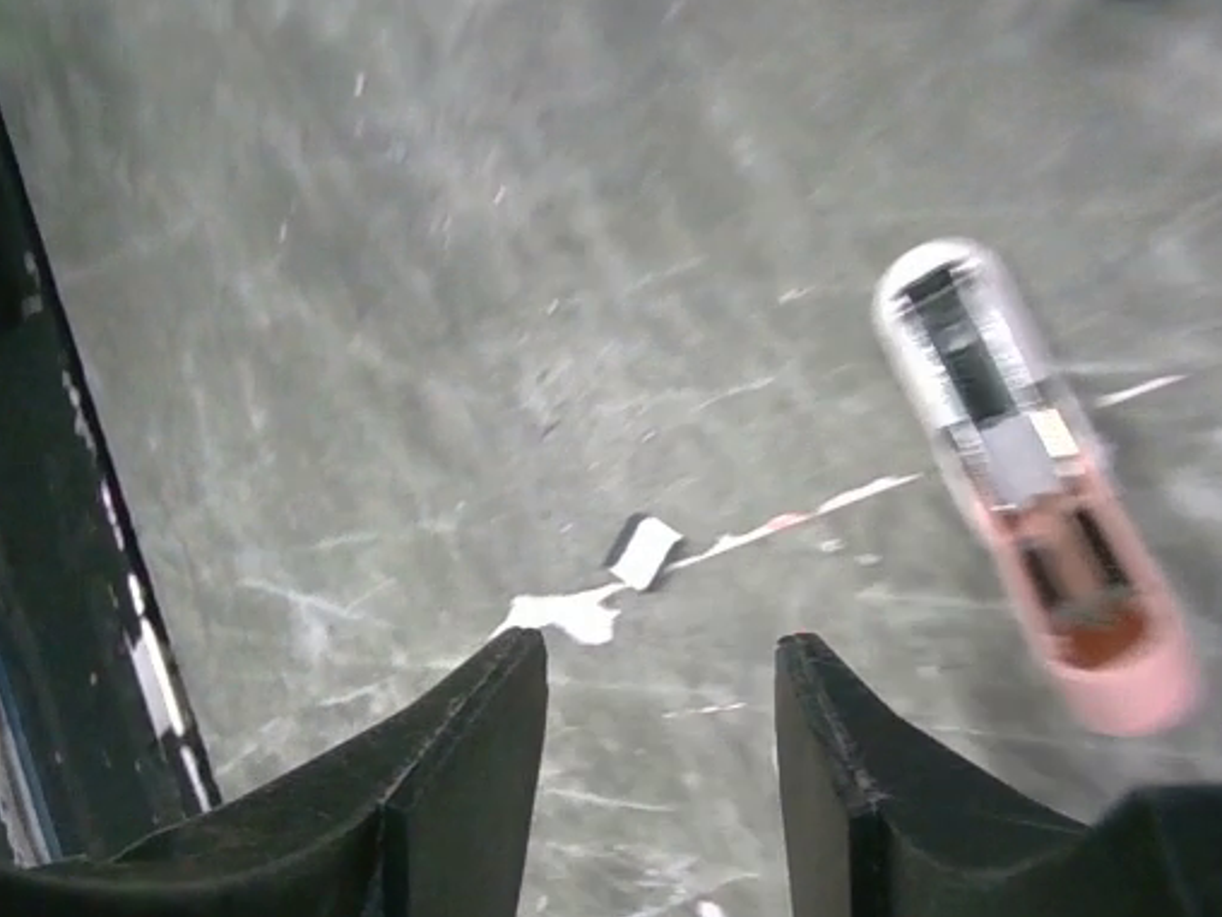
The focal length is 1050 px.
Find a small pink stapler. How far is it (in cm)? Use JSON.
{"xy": [1001, 415], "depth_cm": 22.2}
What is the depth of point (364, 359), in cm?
28.1
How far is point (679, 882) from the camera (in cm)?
25.9
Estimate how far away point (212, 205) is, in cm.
29.4
